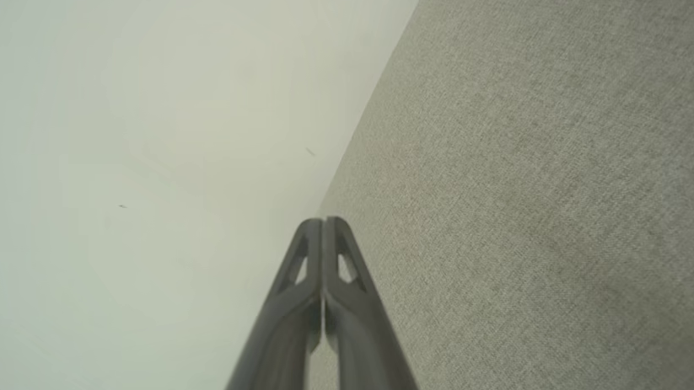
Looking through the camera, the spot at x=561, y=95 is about 0.207 m away.
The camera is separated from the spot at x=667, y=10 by 0.171 m.
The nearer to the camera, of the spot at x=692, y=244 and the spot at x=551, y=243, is the spot at x=692, y=244.
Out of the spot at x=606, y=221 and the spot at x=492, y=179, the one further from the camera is the spot at x=492, y=179.
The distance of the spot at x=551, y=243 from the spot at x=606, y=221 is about 0.025 m.
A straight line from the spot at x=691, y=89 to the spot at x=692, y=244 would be 0.058 m long.
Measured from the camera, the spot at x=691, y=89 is 0.153 m away.
